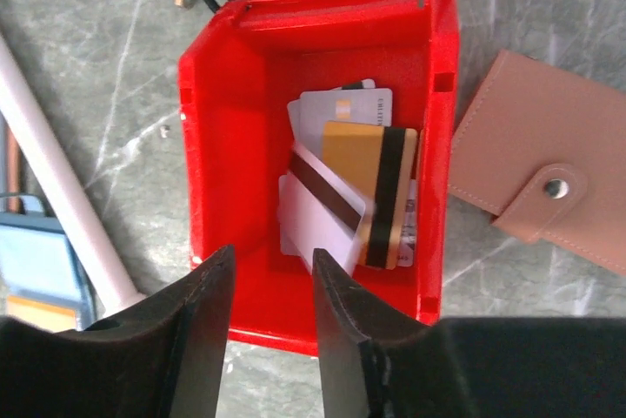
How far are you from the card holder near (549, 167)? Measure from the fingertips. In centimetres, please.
13.9 cm.
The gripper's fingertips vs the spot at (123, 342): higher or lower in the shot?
Higher.
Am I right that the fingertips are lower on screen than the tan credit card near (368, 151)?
Yes.
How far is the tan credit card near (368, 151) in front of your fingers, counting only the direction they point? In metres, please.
0.087 m.
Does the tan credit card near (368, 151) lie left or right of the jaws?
Right.
